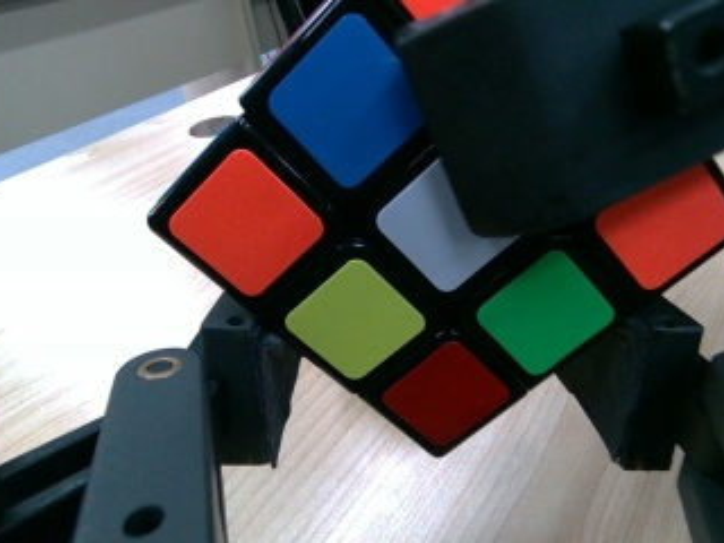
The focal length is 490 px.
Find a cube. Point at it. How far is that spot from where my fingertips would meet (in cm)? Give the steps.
Where the fingertips would meet: at (418, 280), depth ≈ 11.2 cm
Cube: at (354, 315), depth ≈ 8.7 cm
Forward = object depth − fingertip depth = 8.7 − 11.2 = -2.5 cm
Right of the fingertips ≈ -1.4 cm
Down from the fingertips ≈ 0.6 cm
Distance = √(forward² + right² + down²) = √((-2.5)² + (-1.4)² + 0.6²) = 2.9 cm
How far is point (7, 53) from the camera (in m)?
1.259
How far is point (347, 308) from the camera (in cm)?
8.7
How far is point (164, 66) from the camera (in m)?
1.618
